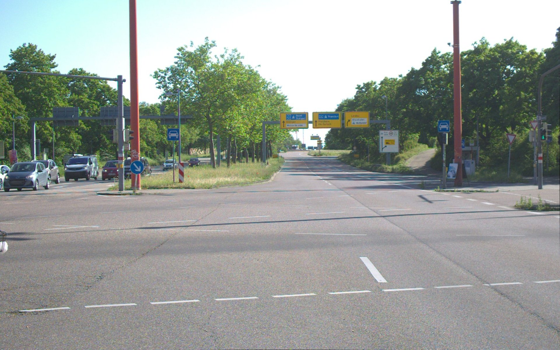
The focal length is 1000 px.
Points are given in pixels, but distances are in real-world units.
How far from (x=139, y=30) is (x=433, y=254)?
34.0 meters

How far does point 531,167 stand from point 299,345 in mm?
67123

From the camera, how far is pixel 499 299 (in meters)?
11.4

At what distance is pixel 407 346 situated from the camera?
8392mm

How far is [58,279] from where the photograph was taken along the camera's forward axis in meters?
12.9

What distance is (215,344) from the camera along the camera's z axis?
27.7 ft

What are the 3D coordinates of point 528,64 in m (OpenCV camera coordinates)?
(18.16, -7.71, 72.56)

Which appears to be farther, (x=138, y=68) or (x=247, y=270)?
(x=138, y=68)

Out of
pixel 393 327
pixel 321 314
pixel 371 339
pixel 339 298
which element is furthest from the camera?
pixel 339 298

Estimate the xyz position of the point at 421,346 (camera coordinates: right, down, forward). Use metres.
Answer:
(1.20, 1.45, 8.37)

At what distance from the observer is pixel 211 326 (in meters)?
9.44

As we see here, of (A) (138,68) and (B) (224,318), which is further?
(A) (138,68)

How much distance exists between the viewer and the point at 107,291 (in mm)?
11756

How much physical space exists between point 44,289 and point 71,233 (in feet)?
27.3

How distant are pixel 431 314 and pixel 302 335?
6.23ft

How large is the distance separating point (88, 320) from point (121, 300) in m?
1.33

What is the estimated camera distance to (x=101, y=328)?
30.4ft

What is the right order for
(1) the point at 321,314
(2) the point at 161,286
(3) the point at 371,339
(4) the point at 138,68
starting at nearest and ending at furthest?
(3) the point at 371,339 < (1) the point at 321,314 < (2) the point at 161,286 < (4) the point at 138,68

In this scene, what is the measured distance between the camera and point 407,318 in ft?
32.4

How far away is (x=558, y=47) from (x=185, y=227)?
180 ft

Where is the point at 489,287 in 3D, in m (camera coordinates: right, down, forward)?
(2.59, 1.41, 12.22)

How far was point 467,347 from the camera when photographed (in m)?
8.37

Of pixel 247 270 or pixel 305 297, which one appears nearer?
pixel 305 297
